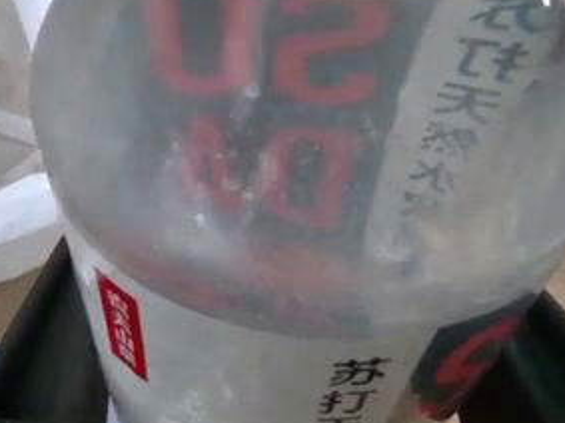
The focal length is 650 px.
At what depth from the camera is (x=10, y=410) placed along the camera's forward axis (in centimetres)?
8.1

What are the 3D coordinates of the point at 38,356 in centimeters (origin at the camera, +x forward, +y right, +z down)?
(8.9, -3.5, 2.1)

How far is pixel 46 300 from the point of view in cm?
9.7

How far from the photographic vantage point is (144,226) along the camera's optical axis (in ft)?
0.21

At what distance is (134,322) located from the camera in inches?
2.74

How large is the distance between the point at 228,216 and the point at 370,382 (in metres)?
0.02

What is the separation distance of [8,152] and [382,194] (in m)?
0.31

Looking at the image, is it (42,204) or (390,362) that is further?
(42,204)

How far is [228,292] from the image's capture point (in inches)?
2.44

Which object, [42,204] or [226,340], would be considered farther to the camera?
[42,204]

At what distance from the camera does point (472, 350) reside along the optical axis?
0.241 feet

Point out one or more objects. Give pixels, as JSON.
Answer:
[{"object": "clear bottle", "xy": [334, 194]}]

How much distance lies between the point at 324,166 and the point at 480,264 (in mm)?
18

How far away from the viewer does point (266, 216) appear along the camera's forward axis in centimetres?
6.2

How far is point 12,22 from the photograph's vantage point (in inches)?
13.39

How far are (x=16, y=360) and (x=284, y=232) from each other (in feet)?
0.16

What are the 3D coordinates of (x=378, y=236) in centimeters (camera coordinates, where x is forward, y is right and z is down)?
(6.2, 0.9, 0.2)
